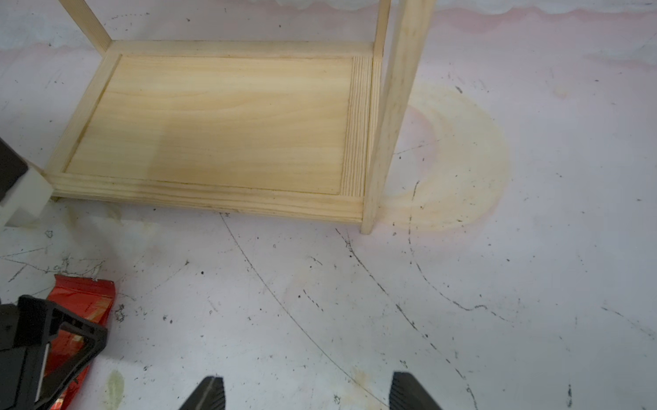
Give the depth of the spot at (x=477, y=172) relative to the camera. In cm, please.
Estimated at 26.9cm.
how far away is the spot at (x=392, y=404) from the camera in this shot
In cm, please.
9.0cm.
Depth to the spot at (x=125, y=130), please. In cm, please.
Depth: 27.3cm.
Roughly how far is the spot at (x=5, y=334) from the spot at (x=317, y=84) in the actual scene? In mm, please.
About 271mm, straight-line.
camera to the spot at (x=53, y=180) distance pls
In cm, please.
Close to 24.7cm.
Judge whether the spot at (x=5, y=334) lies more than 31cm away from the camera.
no
